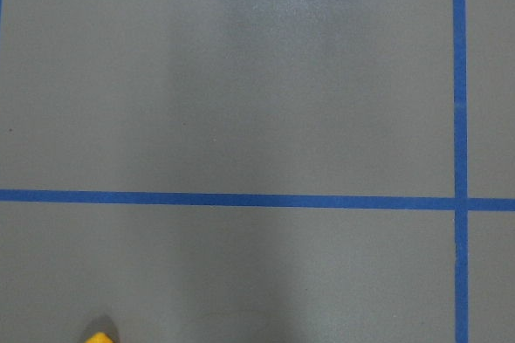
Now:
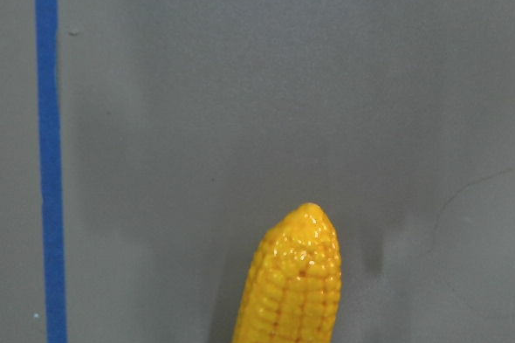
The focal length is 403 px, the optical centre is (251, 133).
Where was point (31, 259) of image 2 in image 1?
out of view
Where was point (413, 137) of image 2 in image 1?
[163, 294]
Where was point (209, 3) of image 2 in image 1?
[61, 224]
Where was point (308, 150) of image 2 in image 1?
[110, 300]
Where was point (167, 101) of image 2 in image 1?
[40, 273]
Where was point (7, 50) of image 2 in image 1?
out of view
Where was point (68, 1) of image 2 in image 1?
out of view
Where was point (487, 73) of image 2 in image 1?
[198, 261]
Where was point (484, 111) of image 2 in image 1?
[198, 280]
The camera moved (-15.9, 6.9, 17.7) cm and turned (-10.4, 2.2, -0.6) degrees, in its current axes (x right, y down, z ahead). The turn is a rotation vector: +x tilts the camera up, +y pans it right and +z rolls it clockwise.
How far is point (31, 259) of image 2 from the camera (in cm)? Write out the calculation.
Same point in image 1: out of view, so can't triangulate
Depth by eye ≈ 19.1 cm
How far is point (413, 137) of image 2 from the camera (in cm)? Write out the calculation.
Same point in image 1: (163, 294)
Lens distortion: small
Corrected for the turn = (163, 294) rotated by (10.4, -2.2, 0.6) degrees = (150, 214)
Shift in x = 150 - 413 = -263 px
Pixels from centre = 150 - 251 = -101 px
Depth = (focal length * move right - pixels from centre * move ahead) / shift = (403 * (-15.9) - (-101) * 17.7) / (-263) = (-6407.7 - (-1787.7)) / (-263) = -4620 / (-263) = 17.6 cm
